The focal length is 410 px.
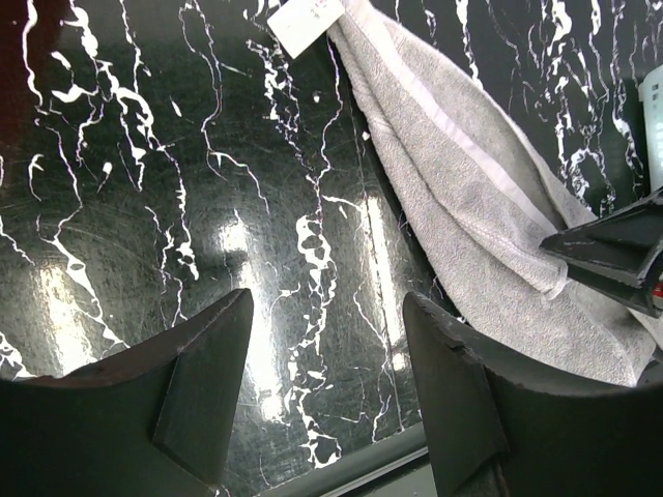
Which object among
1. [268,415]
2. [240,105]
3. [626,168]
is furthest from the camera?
[626,168]

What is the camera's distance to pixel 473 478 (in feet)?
0.258

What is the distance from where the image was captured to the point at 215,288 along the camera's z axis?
0.287 m

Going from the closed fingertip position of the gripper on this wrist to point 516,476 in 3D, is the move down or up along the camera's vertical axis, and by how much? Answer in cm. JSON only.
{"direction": "down", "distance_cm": 1.7}

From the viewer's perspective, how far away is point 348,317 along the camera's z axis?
0.328 m

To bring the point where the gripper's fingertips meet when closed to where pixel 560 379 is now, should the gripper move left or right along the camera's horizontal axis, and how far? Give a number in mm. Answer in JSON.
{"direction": "right", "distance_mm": 44}

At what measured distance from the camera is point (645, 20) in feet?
1.491

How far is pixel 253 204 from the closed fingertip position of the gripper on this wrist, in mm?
164

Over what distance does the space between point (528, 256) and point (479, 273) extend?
0.043 m

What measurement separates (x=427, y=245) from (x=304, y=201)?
11.1cm

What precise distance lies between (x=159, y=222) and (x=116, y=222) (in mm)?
26

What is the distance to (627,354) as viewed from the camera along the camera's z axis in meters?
0.374

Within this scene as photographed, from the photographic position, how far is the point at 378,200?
0.333 meters

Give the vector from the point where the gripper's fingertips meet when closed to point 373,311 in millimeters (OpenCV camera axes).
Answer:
(36, 30, 188)

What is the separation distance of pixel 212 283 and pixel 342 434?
165mm

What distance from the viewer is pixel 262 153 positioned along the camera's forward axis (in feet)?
0.966

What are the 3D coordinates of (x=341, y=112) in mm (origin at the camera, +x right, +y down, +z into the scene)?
(6, -110, 316)

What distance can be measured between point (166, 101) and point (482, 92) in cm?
25.8

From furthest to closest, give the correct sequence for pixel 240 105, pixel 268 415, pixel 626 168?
pixel 626 168 → pixel 268 415 → pixel 240 105

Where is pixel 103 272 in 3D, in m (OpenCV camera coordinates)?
(-0.148, 0.013, 0.259)

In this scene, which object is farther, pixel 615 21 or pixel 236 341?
pixel 615 21

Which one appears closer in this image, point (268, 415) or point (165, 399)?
point (165, 399)

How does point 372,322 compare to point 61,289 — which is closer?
point 61,289

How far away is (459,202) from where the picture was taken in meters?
0.334

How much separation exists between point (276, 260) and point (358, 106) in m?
0.136

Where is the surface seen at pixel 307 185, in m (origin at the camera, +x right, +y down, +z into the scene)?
(-0.020, -0.051, 0.309)

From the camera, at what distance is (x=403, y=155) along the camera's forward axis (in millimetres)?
320
